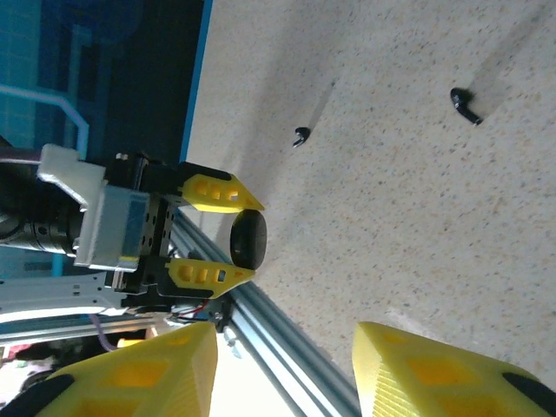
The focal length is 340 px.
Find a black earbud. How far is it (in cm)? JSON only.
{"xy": [460, 95], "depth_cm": 24.8}
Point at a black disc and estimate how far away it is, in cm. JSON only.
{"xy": [248, 236], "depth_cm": 25.0}
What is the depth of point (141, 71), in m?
0.759
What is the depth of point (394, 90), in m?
0.310
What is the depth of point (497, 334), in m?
0.227
